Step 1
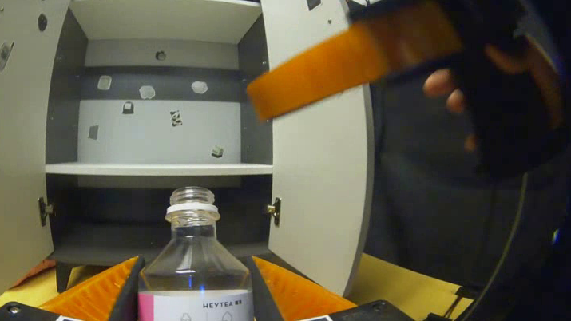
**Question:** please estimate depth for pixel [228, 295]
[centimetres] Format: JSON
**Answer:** {"estimate_cm": 9.6}

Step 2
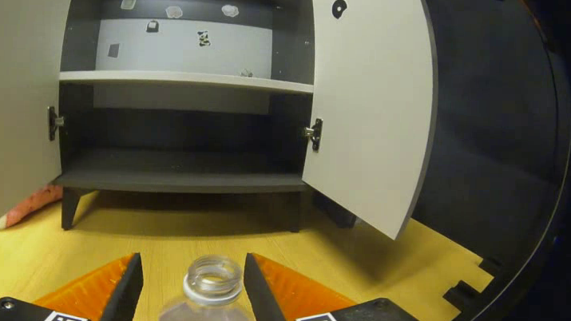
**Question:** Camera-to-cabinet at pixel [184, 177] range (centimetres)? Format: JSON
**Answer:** {"estimate_cm": 39.8}

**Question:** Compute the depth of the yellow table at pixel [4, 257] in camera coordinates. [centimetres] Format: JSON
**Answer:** {"estimate_cm": 18.2}

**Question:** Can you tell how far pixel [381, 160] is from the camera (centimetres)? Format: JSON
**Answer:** {"estimate_cm": 29.4}

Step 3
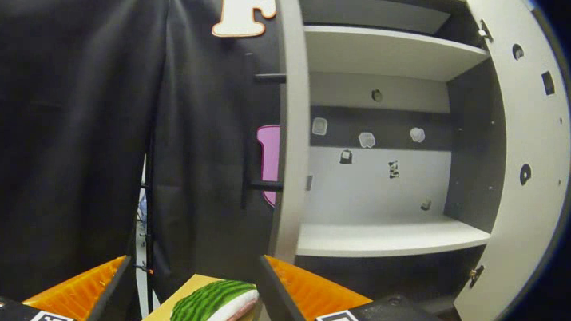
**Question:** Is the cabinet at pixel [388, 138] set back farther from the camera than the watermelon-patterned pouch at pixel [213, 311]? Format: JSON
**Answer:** {"estimate": true}

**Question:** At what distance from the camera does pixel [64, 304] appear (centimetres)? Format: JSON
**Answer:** {"estimate_cm": 5.6}

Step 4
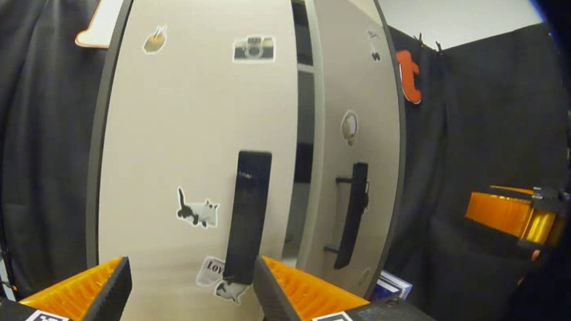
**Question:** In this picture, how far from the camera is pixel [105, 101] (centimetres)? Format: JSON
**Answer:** {"estimate_cm": 26.5}

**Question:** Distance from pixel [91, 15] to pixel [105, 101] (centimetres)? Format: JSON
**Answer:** {"estimate_cm": 60.1}

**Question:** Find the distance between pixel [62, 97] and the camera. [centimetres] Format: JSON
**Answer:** {"estimate_cm": 49.5}

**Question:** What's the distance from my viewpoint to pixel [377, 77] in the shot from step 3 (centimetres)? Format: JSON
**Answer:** {"estimate_cm": 66.7}

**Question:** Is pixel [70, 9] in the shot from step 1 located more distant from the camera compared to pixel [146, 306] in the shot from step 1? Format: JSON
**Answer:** {"estimate": true}

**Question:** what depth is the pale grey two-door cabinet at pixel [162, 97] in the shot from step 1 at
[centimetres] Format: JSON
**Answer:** {"estimate_cm": 63.5}

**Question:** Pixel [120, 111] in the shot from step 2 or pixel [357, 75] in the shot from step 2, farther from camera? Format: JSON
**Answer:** {"estimate": "pixel [120, 111] in the shot from step 2"}

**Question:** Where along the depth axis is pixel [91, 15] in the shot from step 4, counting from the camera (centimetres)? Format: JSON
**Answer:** {"estimate_cm": 50.4}

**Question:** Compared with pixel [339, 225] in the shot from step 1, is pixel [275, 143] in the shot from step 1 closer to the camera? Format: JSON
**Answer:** {"estimate": false}

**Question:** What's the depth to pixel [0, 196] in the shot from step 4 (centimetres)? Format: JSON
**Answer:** {"estimate_cm": 36.1}

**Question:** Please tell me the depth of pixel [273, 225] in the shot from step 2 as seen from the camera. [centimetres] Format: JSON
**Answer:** {"estimate_cm": 52.5}

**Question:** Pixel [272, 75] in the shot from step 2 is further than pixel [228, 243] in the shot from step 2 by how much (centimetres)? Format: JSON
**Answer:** {"estimate_cm": 22.7}

